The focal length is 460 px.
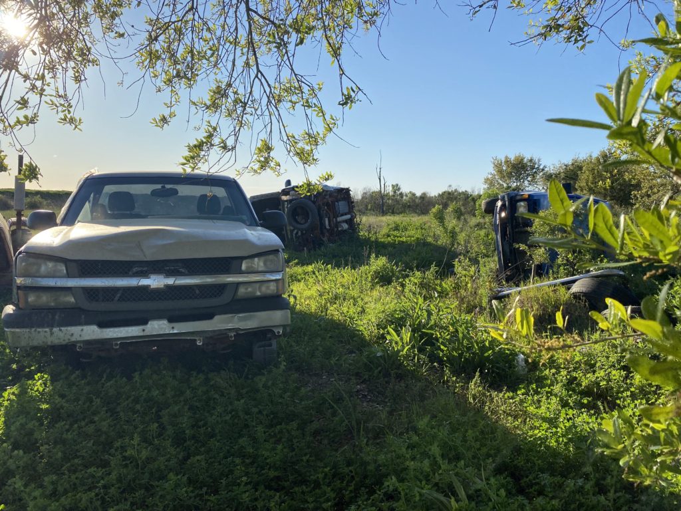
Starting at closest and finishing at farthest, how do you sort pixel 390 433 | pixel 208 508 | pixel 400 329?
pixel 208 508
pixel 390 433
pixel 400 329

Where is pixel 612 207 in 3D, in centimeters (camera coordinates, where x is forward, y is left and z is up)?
(1266, -757, 134)

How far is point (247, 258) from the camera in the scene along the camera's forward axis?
364 cm

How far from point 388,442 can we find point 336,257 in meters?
8.26

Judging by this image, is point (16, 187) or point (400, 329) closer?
point (400, 329)

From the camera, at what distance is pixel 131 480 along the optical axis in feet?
8.30

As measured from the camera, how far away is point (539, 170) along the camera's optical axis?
32.2 meters

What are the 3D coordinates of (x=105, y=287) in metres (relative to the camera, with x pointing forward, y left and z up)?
(3.34, 1.72, -0.24)

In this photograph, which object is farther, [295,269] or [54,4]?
[295,269]

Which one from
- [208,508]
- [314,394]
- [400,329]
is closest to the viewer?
[208,508]

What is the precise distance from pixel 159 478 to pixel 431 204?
30295 millimetres

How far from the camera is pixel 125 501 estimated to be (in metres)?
2.38

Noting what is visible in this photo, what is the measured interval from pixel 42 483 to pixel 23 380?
57.3 inches

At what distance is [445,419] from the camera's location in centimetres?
300

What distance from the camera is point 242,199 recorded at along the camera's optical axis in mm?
4859

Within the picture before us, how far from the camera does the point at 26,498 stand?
2.29 metres

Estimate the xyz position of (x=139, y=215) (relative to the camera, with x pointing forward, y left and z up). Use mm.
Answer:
(4395, 1941, 382)

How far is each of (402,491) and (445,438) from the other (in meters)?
0.50

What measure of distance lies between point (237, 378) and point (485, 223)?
41.5ft

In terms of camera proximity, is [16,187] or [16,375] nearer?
[16,375]

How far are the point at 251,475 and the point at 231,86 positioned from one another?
246 cm

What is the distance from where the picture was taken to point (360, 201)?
3356cm

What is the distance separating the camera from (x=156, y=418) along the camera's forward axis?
3.14 m
